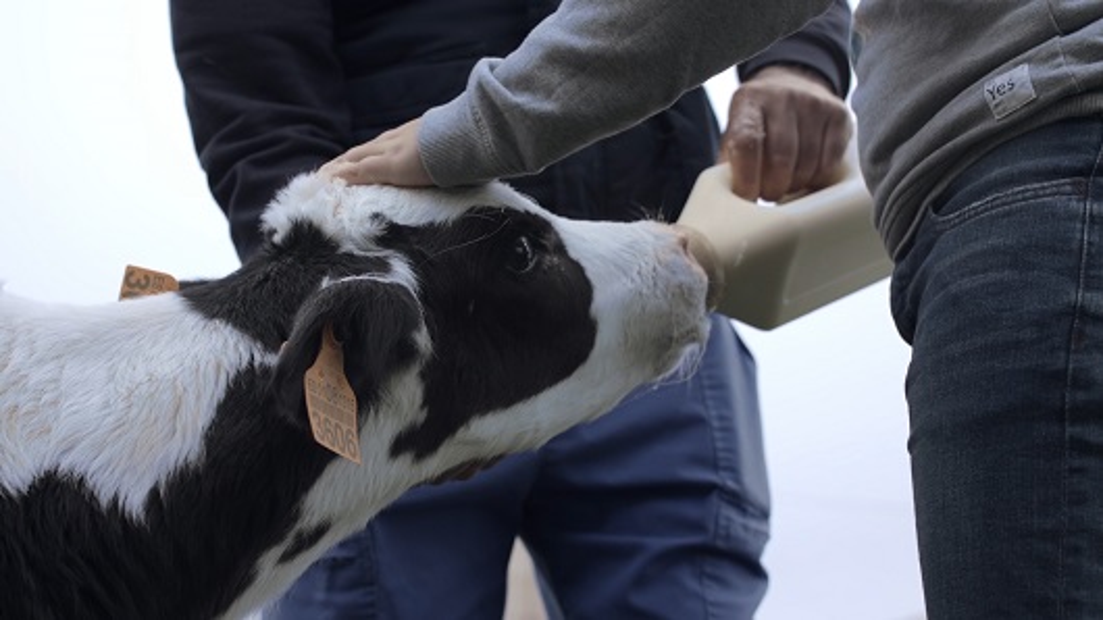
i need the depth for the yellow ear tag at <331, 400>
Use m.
1.278

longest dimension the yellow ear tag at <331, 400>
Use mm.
75

